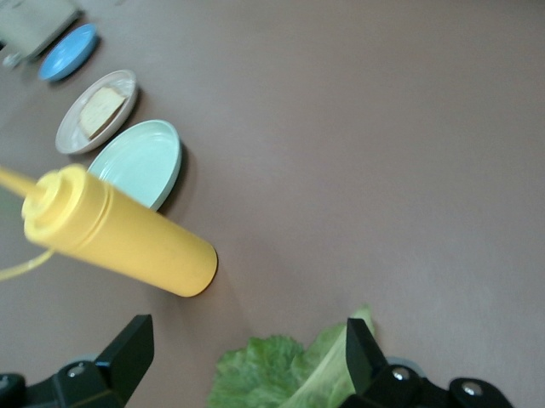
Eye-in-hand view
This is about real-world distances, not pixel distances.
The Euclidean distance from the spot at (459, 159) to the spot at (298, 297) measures 0.188 meters.
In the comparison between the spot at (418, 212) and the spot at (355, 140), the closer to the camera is the spot at (418, 212).
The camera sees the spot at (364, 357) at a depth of 0.117 meters.
